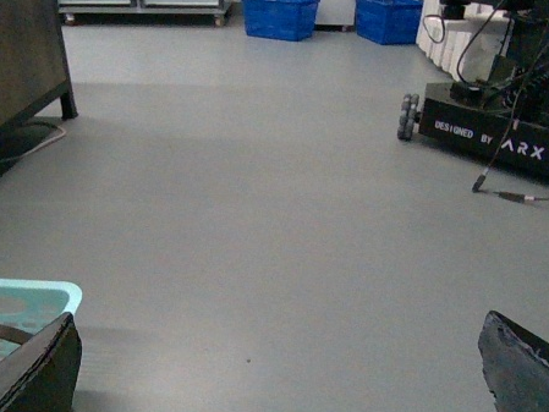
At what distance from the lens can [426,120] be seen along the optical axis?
5.073ft

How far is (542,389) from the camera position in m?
0.084

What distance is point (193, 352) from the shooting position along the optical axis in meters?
0.801

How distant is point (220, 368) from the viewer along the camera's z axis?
2.547ft

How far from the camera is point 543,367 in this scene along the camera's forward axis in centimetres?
8.6

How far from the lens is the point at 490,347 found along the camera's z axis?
10.1cm

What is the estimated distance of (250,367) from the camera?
783 mm

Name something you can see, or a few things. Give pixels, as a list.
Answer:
- cable (56, 138)

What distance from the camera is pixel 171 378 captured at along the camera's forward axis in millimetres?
747
